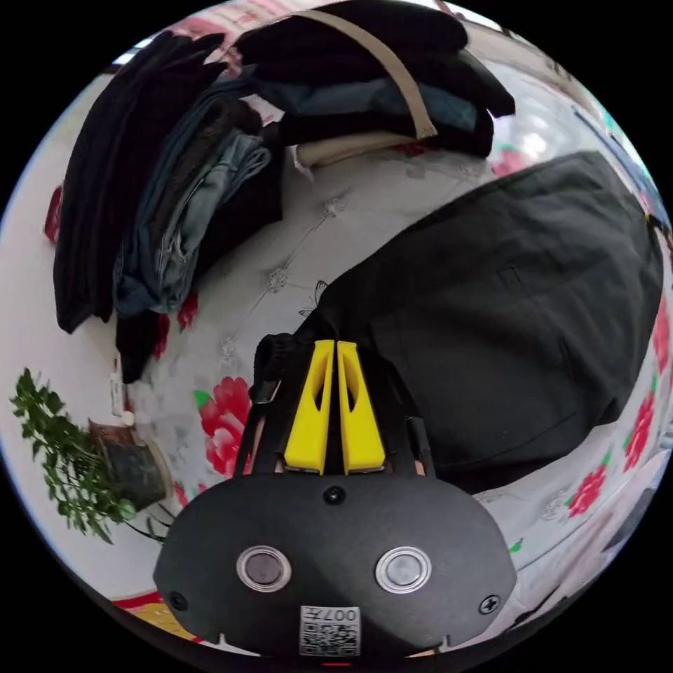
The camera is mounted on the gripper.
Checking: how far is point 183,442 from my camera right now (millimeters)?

Depth: 294 millimeters.

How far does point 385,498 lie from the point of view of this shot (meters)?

Looks like 0.045 meters.

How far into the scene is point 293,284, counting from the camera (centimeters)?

It's 22.9 centimeters away.

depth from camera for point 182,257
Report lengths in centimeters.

Around 19.9 centimeters.

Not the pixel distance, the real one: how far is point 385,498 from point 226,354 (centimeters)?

They're about 27.7 centimeters apart.

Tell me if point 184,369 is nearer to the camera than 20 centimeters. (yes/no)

no

